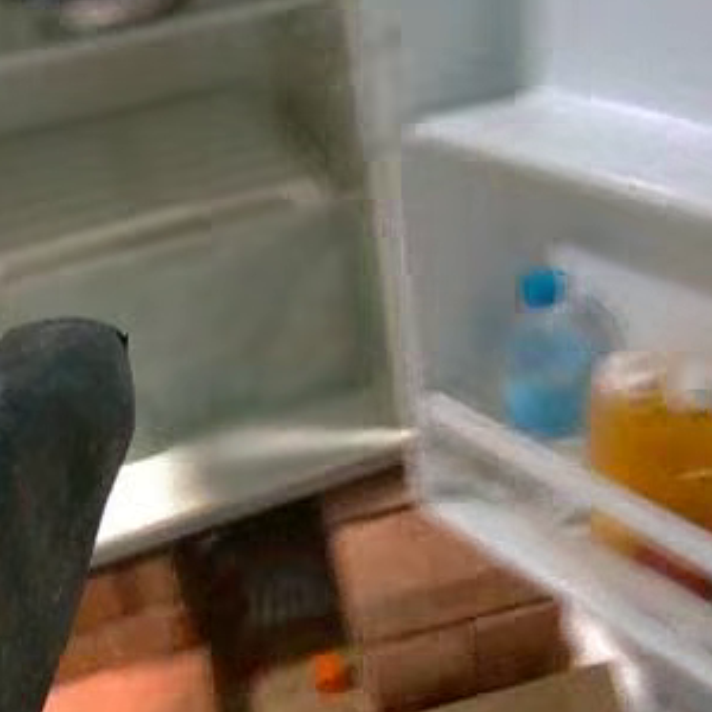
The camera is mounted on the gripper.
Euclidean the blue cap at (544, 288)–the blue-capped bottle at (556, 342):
4.0 centimeters
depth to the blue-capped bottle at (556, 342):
64.7 centimeters
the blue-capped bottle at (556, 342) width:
6.4 centimeters
